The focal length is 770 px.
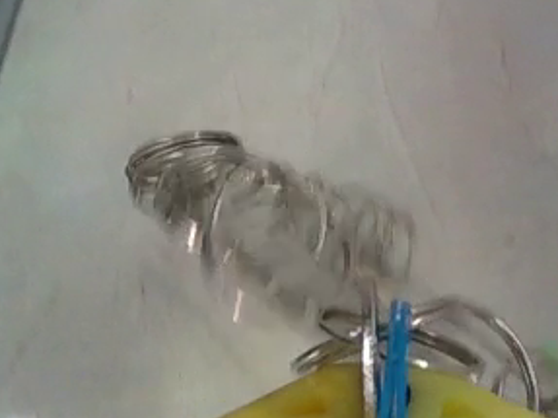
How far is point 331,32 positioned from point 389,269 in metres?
0.11

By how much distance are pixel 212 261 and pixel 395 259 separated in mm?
64

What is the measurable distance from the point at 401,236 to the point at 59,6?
186mm

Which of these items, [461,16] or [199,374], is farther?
[461,16]

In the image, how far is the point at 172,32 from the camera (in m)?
0.33

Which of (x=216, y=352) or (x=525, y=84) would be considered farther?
(x=525, y=84)

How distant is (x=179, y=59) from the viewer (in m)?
0.33

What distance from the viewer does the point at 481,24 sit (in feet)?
1.06

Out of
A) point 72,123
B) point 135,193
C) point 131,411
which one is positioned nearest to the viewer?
point 131,411

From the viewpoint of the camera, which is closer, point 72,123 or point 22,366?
point 22,366

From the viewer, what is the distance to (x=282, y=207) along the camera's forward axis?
0.913 ft

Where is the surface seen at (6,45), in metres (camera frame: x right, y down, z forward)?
(-0.115, -0.070, 0.335)

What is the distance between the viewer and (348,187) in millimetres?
289

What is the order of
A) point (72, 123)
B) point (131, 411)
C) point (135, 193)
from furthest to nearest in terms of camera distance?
point (72, 123), point (135, 193), point (131, 411)

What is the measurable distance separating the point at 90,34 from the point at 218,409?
0.17 m

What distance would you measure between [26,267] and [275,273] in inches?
3.44

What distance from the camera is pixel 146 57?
0.33 metres

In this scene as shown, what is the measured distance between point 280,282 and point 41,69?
0.14 meters

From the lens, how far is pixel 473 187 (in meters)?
0.28

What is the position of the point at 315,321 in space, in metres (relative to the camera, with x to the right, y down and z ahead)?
(0.013, 0.037, 0.262)

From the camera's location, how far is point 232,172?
11.19 inches

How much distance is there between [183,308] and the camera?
270 millimetres

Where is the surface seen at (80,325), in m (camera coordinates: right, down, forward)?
(-0.065, 0.038, 0.270)
